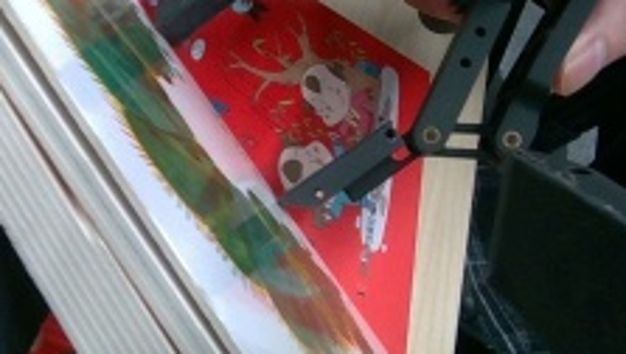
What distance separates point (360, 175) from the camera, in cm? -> That's 18.2 centimeters.
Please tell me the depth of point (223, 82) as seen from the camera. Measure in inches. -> I'd say 8.3 inches.
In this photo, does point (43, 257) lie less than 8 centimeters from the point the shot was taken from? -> Yes
